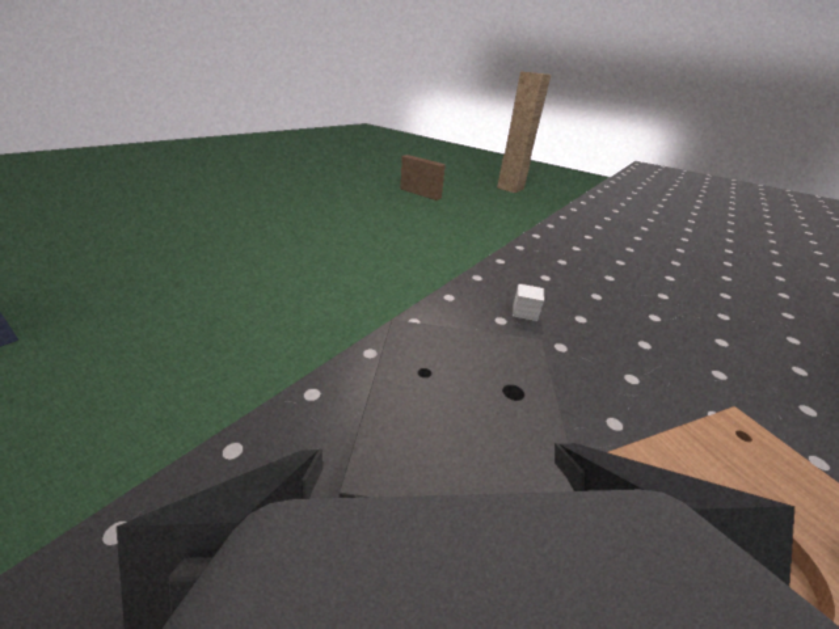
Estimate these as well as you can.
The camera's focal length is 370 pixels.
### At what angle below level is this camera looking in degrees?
About 34 degrees.

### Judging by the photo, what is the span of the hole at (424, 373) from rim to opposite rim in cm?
About 0.9 cm.

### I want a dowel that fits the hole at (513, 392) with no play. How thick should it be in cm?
About 1.3 cm.

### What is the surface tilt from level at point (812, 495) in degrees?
About 0 degrees.

